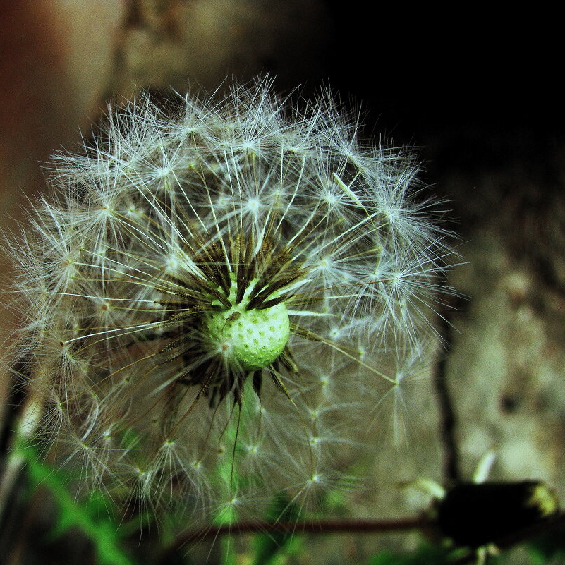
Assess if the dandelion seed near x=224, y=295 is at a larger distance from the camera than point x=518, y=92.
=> No
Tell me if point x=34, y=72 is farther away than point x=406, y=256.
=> Yes
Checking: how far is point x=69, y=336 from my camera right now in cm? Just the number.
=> 6.4
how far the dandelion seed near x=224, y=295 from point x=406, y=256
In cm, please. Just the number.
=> 1.9
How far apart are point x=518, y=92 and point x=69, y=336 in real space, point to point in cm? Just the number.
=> 7.0
